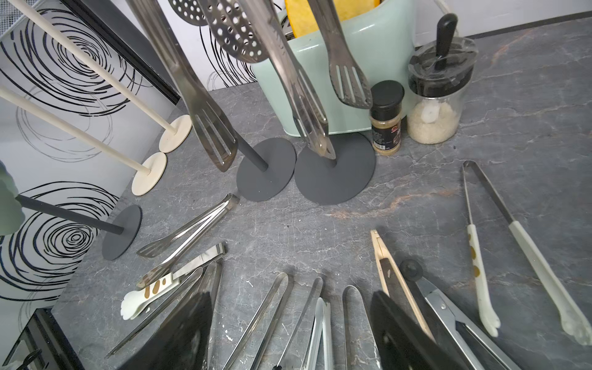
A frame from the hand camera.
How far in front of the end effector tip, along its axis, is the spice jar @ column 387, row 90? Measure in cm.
20.6 centimeters
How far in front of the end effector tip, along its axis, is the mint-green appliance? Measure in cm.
21.0 centimeters
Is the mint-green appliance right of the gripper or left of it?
right
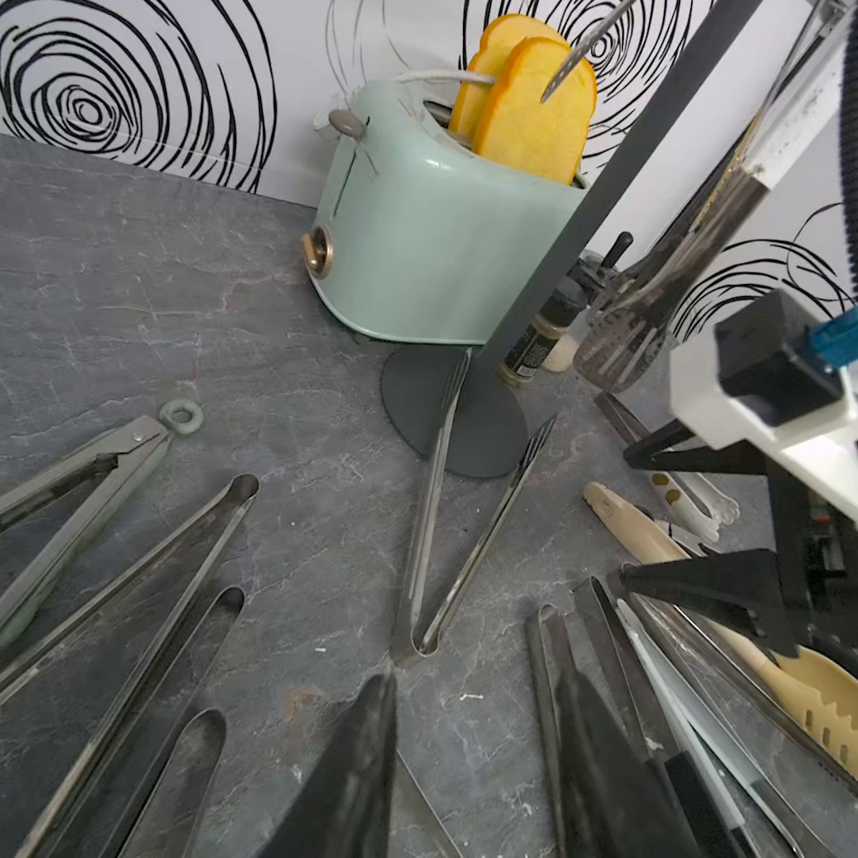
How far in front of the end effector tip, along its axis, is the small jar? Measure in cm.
39.3 centimeters
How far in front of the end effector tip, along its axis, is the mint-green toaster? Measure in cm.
33.4 centimeters
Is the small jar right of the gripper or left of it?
right
